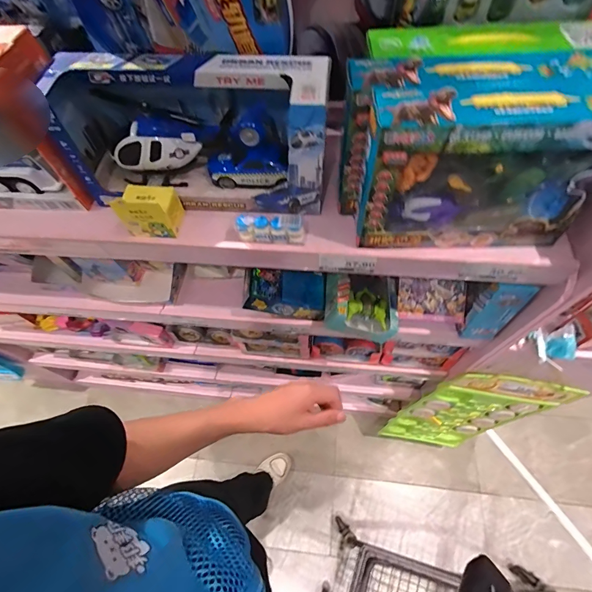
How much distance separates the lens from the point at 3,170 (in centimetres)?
55.6

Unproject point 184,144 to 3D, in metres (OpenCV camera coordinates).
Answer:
(-0.174, -0.237, 0.530)

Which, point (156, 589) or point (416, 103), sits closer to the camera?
point (156, 589)

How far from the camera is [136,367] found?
4.226 ft

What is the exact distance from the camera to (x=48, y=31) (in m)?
0.548

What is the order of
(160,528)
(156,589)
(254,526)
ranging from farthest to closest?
(254,526)
(160,528)
(156,589)

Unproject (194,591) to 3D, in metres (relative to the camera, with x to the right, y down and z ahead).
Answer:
(-0.098, 0.285, 0.328)

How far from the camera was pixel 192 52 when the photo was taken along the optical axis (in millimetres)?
485

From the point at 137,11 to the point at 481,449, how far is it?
68.23 inches

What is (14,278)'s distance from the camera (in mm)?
863

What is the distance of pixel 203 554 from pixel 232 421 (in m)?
0.145

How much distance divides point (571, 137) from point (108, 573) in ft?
1.915

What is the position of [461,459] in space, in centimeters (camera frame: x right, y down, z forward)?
(70.4, 69.6, 144.7)

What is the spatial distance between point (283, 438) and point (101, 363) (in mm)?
833

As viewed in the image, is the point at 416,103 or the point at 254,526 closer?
the point at 416,103

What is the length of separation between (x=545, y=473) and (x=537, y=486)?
0.302 feet

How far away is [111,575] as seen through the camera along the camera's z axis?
10.03 inches

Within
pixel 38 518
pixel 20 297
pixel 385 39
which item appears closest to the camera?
pixel 38 518

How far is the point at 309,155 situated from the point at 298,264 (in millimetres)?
172

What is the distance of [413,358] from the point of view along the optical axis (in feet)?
3.155

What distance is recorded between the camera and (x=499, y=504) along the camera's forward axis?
1.382 m

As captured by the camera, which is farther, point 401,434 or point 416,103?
point 401,434

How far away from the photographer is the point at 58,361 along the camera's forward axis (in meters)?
1.372
